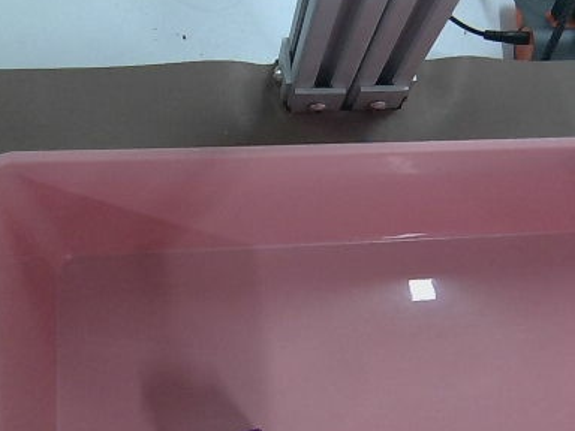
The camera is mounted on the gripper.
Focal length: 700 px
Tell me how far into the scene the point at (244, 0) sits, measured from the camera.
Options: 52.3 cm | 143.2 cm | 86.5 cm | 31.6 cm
52.3 cm

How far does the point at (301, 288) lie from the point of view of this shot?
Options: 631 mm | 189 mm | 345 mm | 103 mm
345 mm

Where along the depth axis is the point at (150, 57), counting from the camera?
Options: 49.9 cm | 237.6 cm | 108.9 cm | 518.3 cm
49.9 cm

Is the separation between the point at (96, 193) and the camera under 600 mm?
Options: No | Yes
Yes

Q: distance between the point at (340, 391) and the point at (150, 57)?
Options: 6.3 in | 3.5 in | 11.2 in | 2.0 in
11.2 in

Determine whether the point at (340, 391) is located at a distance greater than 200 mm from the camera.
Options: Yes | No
Yes

